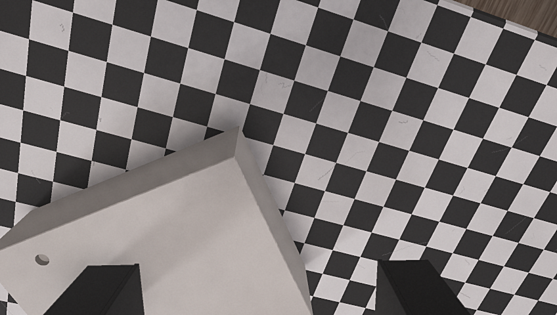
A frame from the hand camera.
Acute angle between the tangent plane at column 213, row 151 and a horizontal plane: 90°
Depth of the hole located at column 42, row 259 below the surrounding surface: 0.4 cm
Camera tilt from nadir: 22°
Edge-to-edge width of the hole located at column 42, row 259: 0.8 cm
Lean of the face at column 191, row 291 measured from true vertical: 90°
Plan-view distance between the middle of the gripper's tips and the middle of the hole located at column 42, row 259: 13.1 cm
